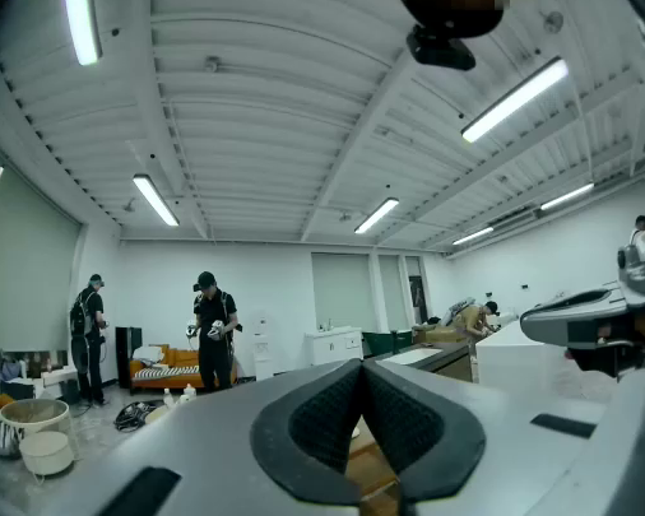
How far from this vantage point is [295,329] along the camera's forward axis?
3640 mm

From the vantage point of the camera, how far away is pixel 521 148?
4.552 ft

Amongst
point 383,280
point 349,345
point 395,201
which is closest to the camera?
point 395,201

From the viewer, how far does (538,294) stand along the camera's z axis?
9.498ft

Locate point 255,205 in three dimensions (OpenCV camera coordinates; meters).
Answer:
(-1.078, -0.830, 3.049)

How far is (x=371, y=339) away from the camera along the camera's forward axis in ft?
11.870

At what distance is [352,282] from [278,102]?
12.177ft

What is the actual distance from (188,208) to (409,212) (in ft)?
12.203

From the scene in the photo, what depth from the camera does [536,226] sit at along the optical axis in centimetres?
300.7

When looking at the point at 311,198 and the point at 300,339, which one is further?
the point at 300,339

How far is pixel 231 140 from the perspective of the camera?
5.918ft

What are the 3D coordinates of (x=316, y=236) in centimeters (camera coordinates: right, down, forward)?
(-12.9, -47.0, 419.6)

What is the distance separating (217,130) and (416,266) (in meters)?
5.324

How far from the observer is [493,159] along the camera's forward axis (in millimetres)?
1782

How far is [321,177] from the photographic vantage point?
8.128ft

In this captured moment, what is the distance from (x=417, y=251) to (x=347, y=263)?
2.248 metres

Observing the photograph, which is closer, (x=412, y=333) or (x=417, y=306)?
(x=412, y=333)

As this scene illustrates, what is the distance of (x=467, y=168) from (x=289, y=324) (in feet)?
13.108

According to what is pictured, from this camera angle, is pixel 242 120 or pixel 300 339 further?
pixel 300 339

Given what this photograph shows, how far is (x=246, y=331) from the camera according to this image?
133.38 inches

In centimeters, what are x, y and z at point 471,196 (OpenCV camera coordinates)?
(263.8, -116.9, 278.3)

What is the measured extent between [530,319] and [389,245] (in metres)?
4.857

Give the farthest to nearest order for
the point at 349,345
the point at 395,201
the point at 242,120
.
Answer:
the point at 349,345, the point at 395,201, the point at 242,120
